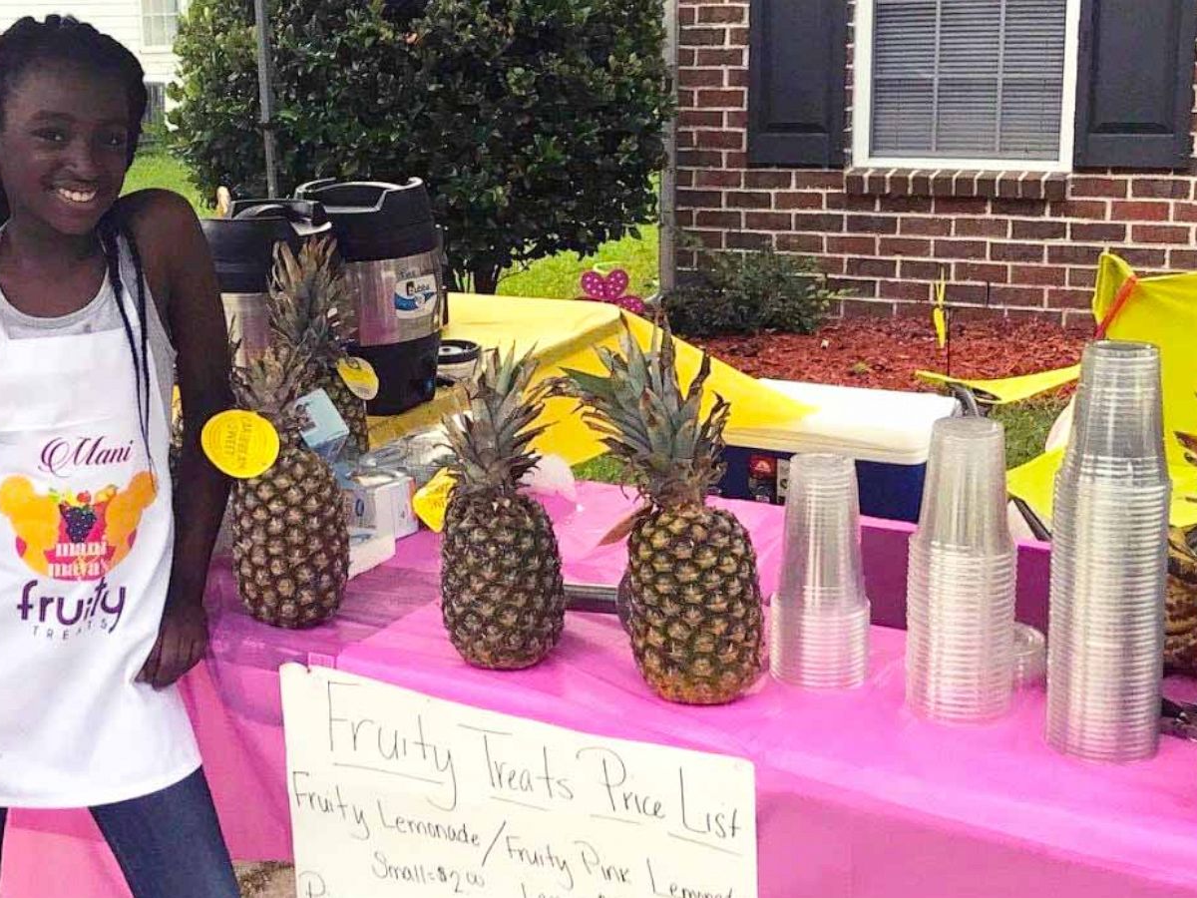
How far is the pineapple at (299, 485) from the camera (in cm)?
214.3
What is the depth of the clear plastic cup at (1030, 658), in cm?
187.2
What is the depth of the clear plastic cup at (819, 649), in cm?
187.7
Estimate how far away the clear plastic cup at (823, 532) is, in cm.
184.3
